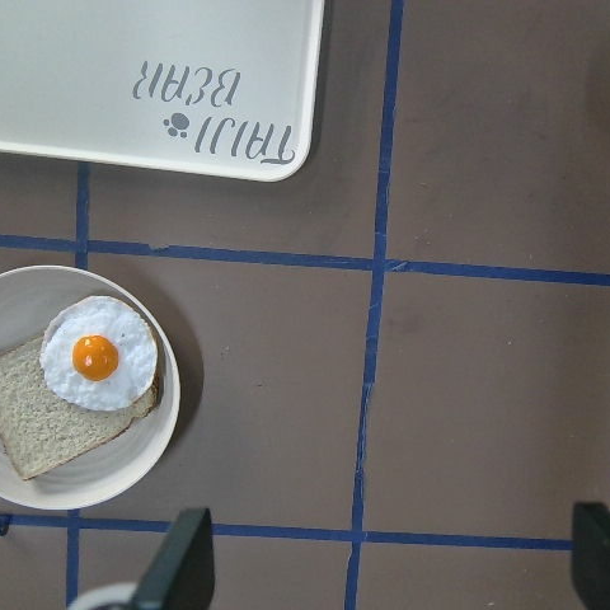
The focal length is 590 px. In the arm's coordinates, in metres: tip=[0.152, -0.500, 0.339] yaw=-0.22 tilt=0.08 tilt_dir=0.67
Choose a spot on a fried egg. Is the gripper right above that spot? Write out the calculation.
Fried egg: pixel (101, 352)
Going straight down, the gripper lands at: (343, 359)
Error right in the picture ≈ -0.185 m
Error up in the picture ≈ 0.016 m
Picture right, in the arm's axes = (cos(yaw), sin(yaw)) = (cos(-0.22), sin(-0.22)) = (0.976, -0.218)
Picture up, in the arm's axes = (-sin(yaw), cos(yaw)) = (0.218, 0.976)
Move = error right × picture right + error up × picture up = -0.185 × (0.976, -0.218) + 0.016 × (0.218, 0.976) = (-0.177, 0.056) m
Target = tip + move = (0.152, -0.500) + (-0.177, 0.056) = (-0.025, -0.444) m
Distance to move = √((-0.177)² + 0.056²) = 0.186 m
Lined up (within 0.02 m)? 0.186 ≥ 0.02, so no
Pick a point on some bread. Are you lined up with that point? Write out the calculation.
Bread: pixel (43, 431)
Going straight down, the gripper lands at: (343, 359)
Error right in the picture ≈ -0.238 m
Error up in the picture ≈ -0.047 m
Picture right, in the arm's axes = (cos(yaw), sin(yaw)) = (cos(-0.22), sin(-0.22)) = (0.976, -0.218)
Picture up, in the arm's axes = (-sin(yaw), cos(yaw)) = (0.218, 0.976)
Move = error right × picture right + error up × picture up = -0.238 × (0.976, -0.218) + (-0.047) × (0.218, 0.976) = (-0.243, 0.006) m
Target = tip + move = (0.152, -0.500) + (-0.243, 0.006) = (-0.091, -0.494) m
Distance to move = √((-0.243)² + 0.006²) = 0.243 m
Lined up (within 0.02 m)? 0.243 ≥ 0.02, so no
